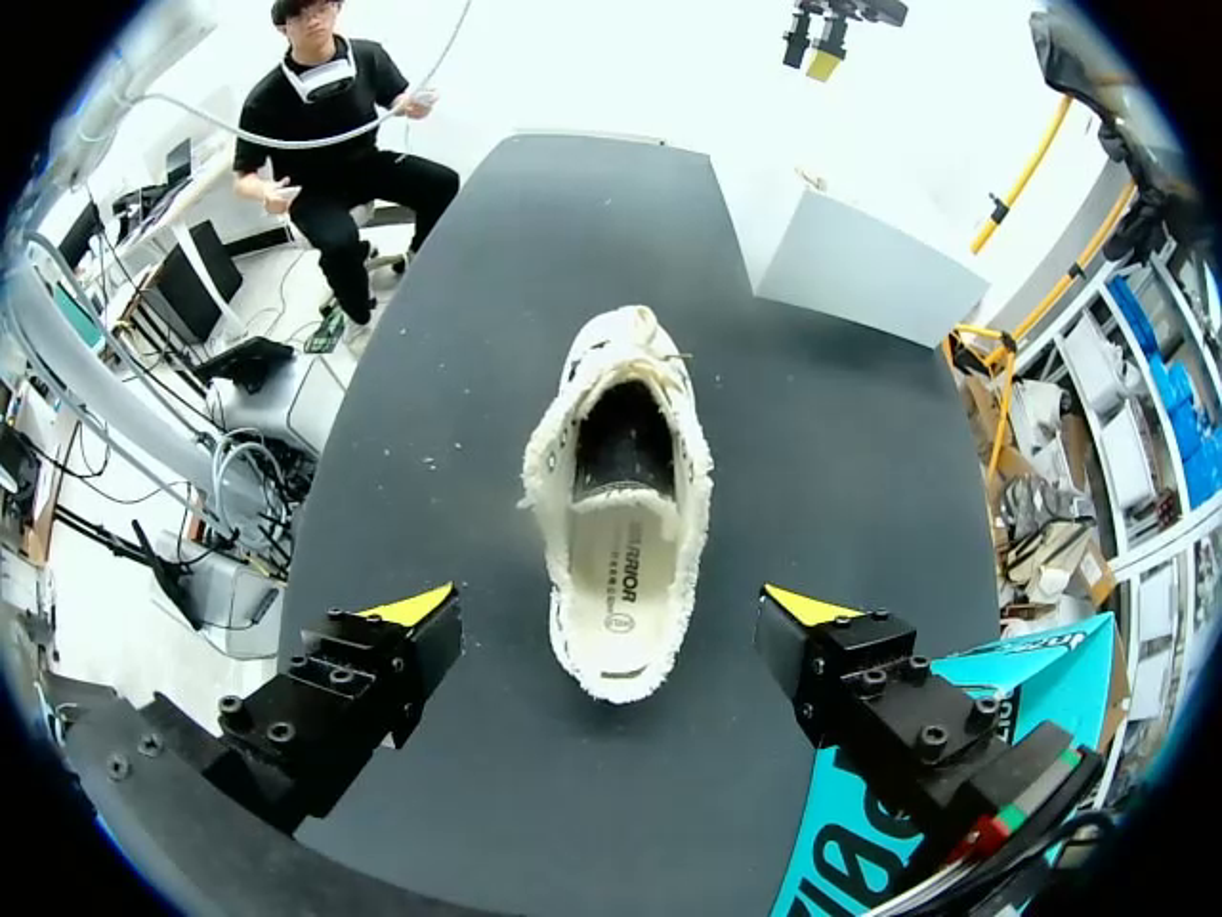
Would you mind estimating how wide the shoe near column 617, row 467 is? 0.086 m
distance camera the shoe near column 617, row 467 0.205 m or so.
